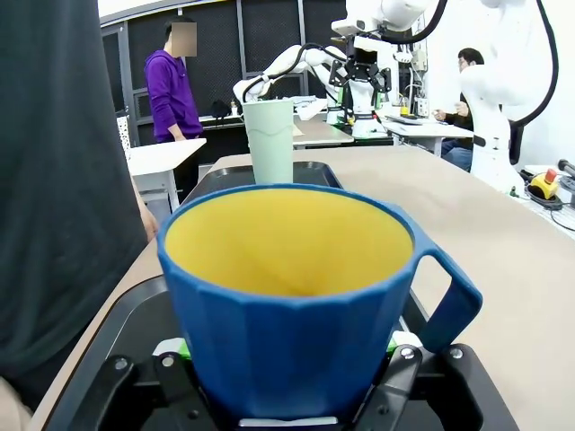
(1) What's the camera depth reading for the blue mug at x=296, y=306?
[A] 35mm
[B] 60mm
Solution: [B] 60mm
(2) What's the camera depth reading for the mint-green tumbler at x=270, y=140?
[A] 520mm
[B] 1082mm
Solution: [A] 520mm
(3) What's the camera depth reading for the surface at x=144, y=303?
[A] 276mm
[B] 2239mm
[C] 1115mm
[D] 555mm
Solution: [A] 276mm
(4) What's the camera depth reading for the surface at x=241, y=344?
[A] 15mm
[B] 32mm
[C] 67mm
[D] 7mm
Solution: [C] 67mm
